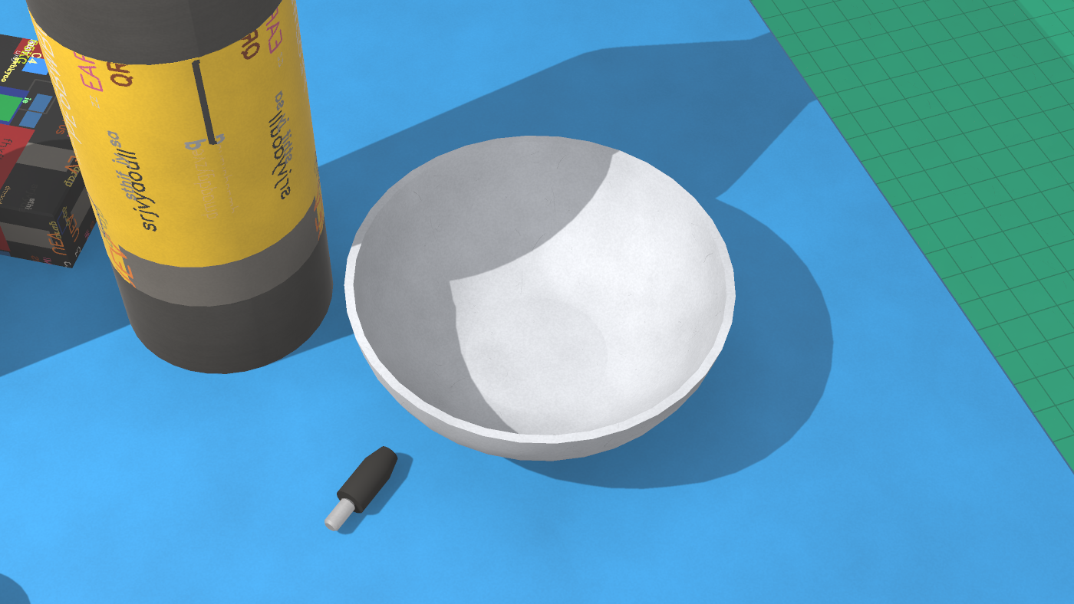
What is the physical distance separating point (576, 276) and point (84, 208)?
0.19m

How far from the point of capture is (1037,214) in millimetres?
1746

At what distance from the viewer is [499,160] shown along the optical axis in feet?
1.75

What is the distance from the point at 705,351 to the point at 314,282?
5.49 inches

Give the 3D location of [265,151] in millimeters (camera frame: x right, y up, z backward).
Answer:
(-83, 46, -449)

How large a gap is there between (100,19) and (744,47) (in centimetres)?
32.0

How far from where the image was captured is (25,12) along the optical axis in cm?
63.4

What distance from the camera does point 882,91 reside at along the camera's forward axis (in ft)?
6.12

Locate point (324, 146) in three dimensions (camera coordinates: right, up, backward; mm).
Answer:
(-86, 63, -591)

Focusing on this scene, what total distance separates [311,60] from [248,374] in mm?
161

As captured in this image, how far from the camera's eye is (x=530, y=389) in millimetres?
518

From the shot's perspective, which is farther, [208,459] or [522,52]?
[522,52]

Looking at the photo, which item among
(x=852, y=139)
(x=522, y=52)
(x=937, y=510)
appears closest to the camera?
(x=937, y=510)

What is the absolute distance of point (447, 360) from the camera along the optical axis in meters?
0.52

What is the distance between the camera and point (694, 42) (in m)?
0.64

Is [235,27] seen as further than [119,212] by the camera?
No

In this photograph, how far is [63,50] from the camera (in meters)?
0.41
